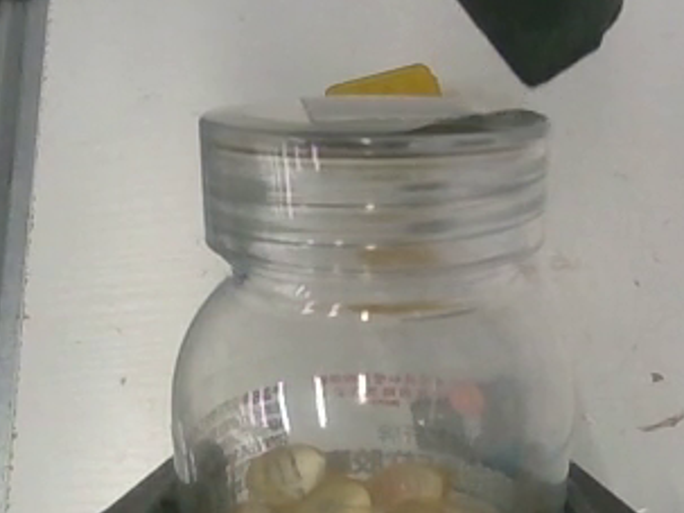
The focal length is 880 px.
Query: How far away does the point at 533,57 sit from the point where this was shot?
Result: roughly 125 millimeters
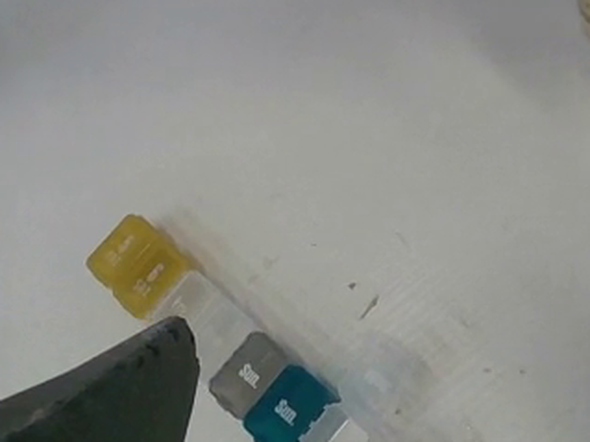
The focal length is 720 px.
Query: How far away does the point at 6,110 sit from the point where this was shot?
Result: roughly 561 millimeters
